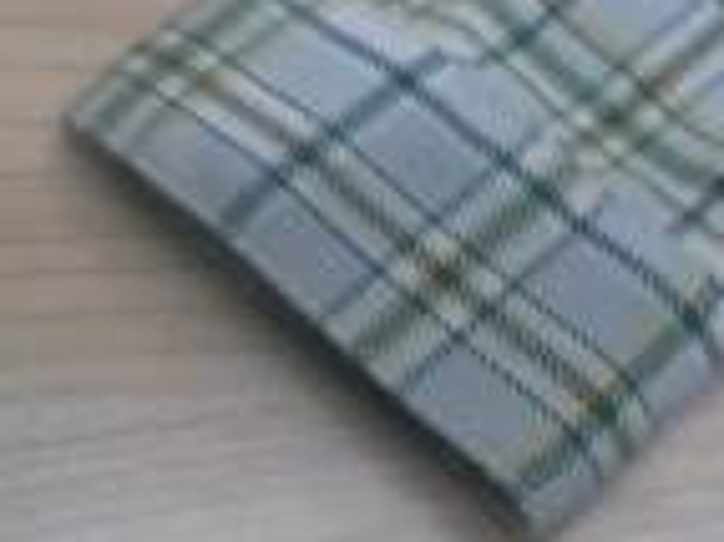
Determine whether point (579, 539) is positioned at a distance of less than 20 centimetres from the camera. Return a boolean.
true
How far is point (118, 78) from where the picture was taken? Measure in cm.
13.2 centimetres
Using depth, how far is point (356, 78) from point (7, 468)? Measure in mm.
58 millimetres
